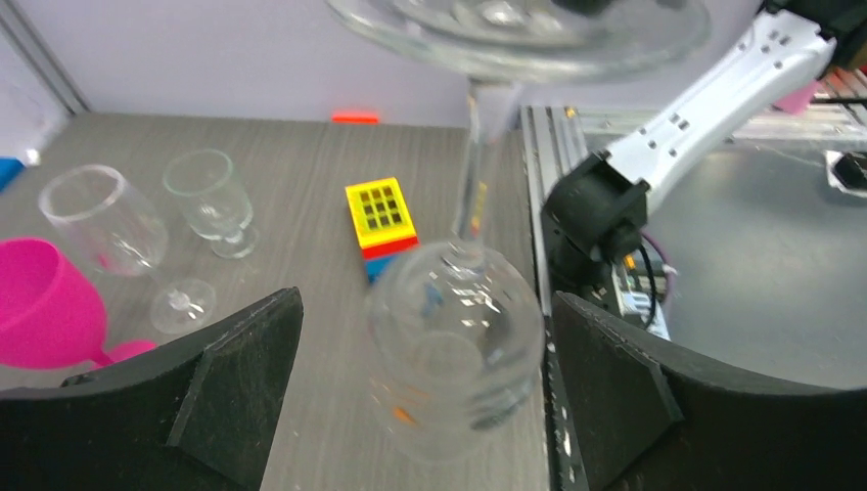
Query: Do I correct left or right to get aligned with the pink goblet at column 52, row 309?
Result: Left.
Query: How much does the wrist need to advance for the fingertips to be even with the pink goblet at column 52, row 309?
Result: 81 mm.
